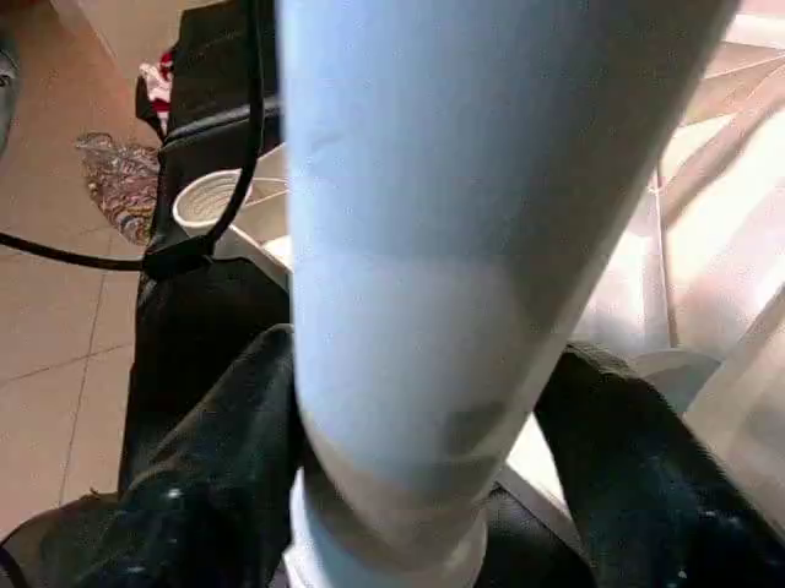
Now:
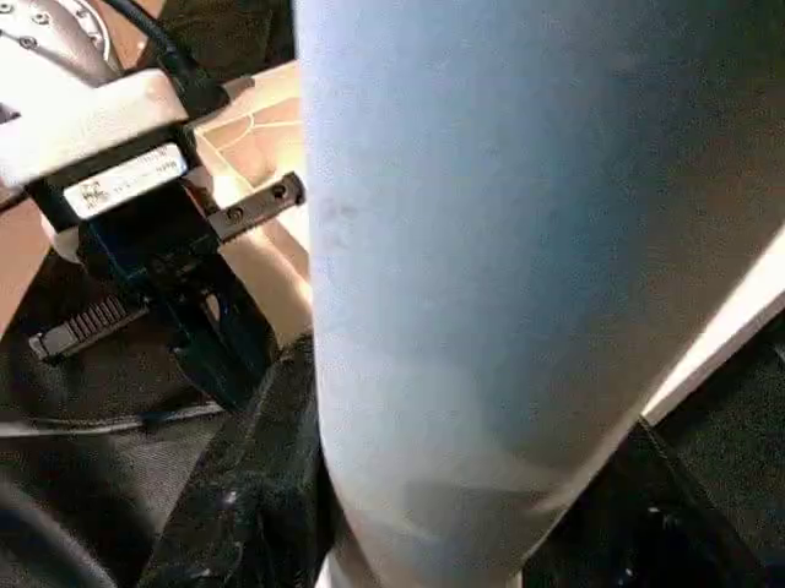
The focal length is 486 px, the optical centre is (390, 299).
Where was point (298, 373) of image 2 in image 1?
on the gripper
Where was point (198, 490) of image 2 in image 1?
on the gripper
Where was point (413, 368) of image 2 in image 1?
moved
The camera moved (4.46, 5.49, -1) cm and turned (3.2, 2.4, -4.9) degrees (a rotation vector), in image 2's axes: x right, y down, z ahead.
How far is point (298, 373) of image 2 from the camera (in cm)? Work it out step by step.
Same point in image 1: it moves with the camera, so can't triangulate
Depth ≈ 8.2 cm
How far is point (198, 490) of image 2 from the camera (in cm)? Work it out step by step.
Same point in image 1: it moves with the camera, so can't triangulate
Depth ≈ 6.4 cm
